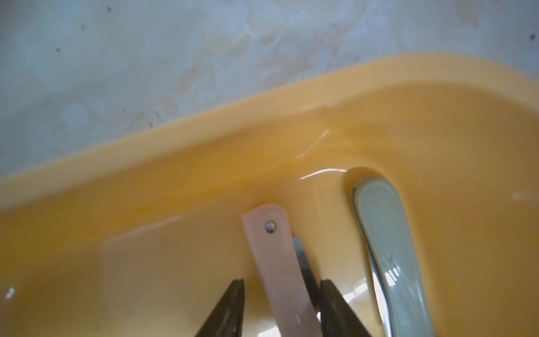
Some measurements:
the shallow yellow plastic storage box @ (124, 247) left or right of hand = left
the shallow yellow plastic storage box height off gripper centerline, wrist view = up: 17 mm
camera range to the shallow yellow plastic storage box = 91 mm
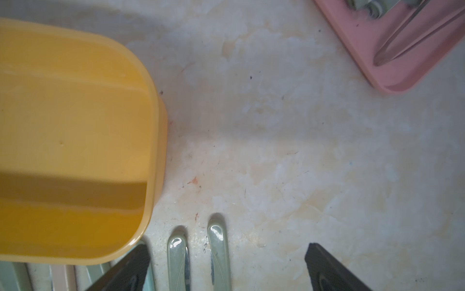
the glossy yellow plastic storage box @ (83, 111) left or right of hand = left
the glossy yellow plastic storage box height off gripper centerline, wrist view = up: 46 mm
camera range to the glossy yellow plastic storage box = 174 mm
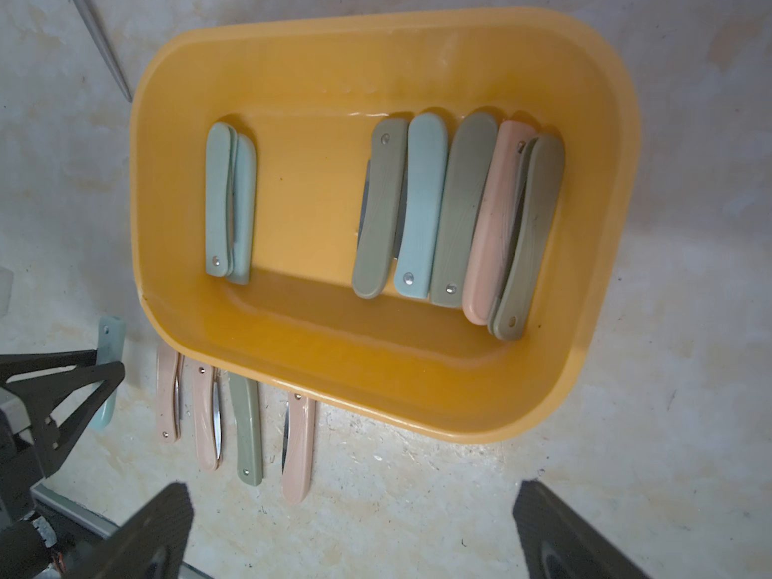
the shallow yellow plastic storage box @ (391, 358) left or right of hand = right
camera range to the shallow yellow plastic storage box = 214 mm
